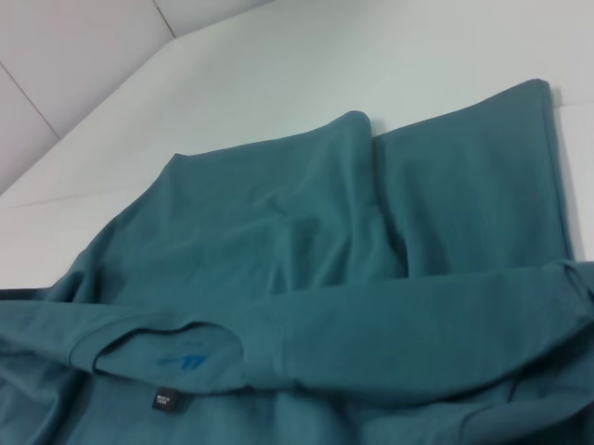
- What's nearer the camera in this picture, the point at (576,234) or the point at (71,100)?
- the point at (576,234)
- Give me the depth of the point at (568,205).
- about 35.0 centimetres
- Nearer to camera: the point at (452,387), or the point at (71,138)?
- the point at (452,387)
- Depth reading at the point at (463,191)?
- about 40.0 centimetres
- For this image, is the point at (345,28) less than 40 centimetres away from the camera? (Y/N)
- N
